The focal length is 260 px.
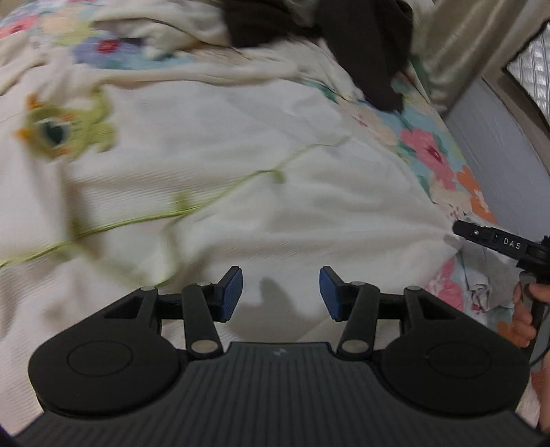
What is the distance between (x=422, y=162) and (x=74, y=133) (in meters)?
0.528

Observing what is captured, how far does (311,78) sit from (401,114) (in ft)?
0.741

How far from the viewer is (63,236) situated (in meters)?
0.154

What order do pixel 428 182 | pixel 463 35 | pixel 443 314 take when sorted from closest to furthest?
1. pixel 443 314
2. pixel 428 182
3. pixel 463 35

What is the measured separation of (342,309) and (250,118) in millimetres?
245

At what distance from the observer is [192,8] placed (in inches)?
13.19

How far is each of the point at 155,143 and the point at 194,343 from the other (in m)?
0.215

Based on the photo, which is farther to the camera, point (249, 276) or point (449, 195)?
point (449, 195)

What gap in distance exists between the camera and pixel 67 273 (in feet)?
0.470

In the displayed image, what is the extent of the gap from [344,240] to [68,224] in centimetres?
25.4

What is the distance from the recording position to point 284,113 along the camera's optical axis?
0.321 meters

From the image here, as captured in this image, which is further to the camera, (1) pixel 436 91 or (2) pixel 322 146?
(1) pixel 436 91

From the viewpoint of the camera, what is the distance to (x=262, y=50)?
1.309ft

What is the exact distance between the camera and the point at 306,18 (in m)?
0.355

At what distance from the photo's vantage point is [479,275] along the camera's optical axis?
0.957 feet

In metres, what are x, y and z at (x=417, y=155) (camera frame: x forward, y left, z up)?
(0.417, -0.255, 0.107)

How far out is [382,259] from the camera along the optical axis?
25.4 centimetres

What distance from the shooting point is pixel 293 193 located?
0.812ft

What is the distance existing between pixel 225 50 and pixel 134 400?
48.8cm

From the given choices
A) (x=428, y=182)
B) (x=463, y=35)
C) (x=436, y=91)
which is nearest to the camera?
(x=428, y=182)

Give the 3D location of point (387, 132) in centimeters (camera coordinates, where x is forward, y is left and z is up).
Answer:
(43.0, -20.1, 15.0)

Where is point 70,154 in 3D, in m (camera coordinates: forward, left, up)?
(0.197, 0.217, 0.062)

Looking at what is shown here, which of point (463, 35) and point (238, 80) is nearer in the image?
point (238, 80)
